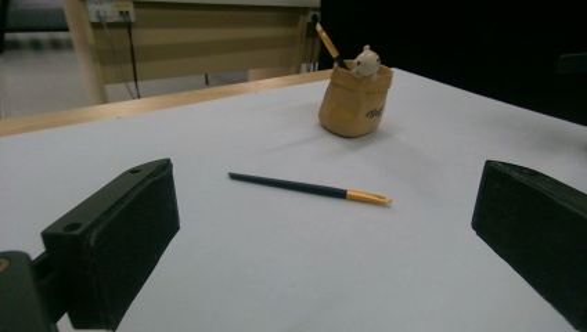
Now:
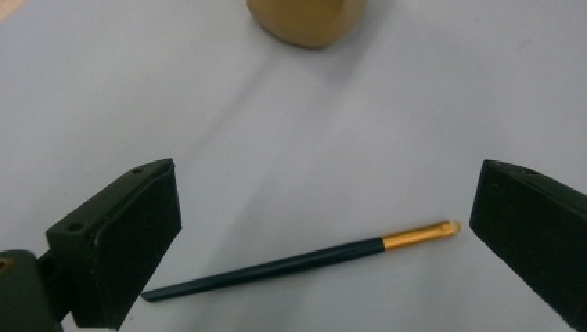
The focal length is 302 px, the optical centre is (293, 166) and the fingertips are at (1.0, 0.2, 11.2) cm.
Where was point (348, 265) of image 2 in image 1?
[325, 199]
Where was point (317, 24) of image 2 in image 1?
[347, 122]
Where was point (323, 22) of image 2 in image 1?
[350, 122]
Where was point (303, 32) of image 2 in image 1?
[340, 125]
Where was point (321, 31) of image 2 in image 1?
[349, 126]
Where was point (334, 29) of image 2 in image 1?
[355, 127]
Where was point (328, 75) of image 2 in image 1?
[348, 146]
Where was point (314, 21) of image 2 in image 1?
[346, 121]
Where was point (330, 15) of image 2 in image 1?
[351, 118]
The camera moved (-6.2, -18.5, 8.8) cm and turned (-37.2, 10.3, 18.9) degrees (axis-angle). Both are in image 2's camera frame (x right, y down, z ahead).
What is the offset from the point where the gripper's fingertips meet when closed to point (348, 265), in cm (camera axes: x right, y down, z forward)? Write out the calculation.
In image 1: (325, 199)
Lens distortion: small
Corrected for the turn = (325, 199) rotated by (37.2, -10.3, -18.9) degrees = (244, -16)
Parallax in y = -16 - 265 = -281 px
Pixels from centre = -16 - 166 = -182 px
Depth = (focal length * move down - pixels from centre * move ahead) / parallax = (302 * (-18.5) - (-182) * 8.8) / (-281) = (-5587 - (-1601.6)) / (-281) = -3985.4 / (-281) = 14.2 cm
Right of the camera = (x - centre x) * depth / focal length = (348 - 293) * 14.2 / 302 = 2.6 cm
Down from the camera = (y - centre y) * depth / focal length = (265 - 166) * 14.2 / 302 = 4.7 cm
From the fingertips = (right, down, depth) - fingertips = (2.6, 4.7, 14.2) - (1.0, 0.2, 11.2) = (1.6, 4.5, 3.0) cm
Between the fingers? no
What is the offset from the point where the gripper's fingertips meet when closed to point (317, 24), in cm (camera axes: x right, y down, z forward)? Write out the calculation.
In image 1: (347, 122)
Lens distortion: small
Corrected for the turn = (347, 122) rotated by (37.2, -10.3, -18.9) degrees = (235, -149)
Parallax in y = -149 - 24 = -173 px
Pixels from centre = -149 - 166 = -315 px
Depth = (focal length * move down - pixels from centre * move ahead) / parallax = (302 * (-18.5) - (-315) * 8.8) / (-173) = (-5587 - (-2772)) / (-173) = -2815 / (-173) = 16.3 cm
Right of the camera = (x - centre x) * depth / focal length = (317 - 293) * 16.3 / 302 = 1.3 cm
Down from the camera = (y - centre y) * depth / focal length = (24 - 166) * 16.3 / 302 = -7.7 cm
From the fingertips = (right, down, depth) - fingertips = (1.3, -7.7, 16.3) - (1.0, 0.2, 11.2) = (0.3, -7.9, 5.1) cm
Between the fingers? no
